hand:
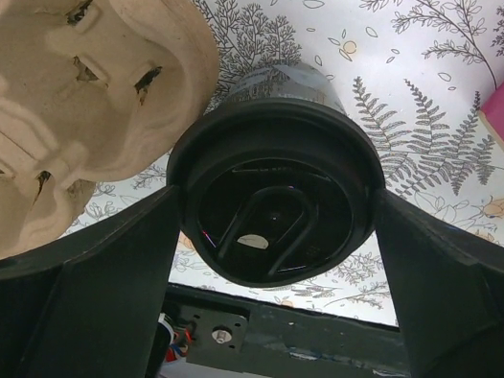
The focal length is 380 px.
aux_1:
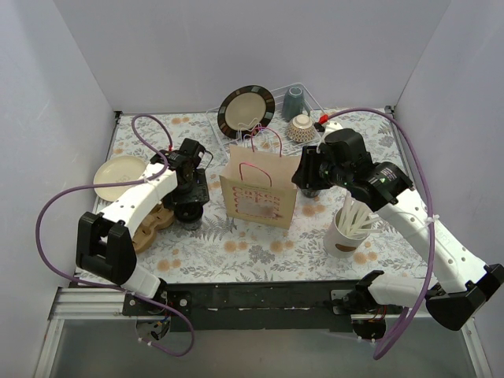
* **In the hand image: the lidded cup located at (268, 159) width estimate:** 7.9 cm
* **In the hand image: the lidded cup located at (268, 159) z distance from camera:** 13.0 cm
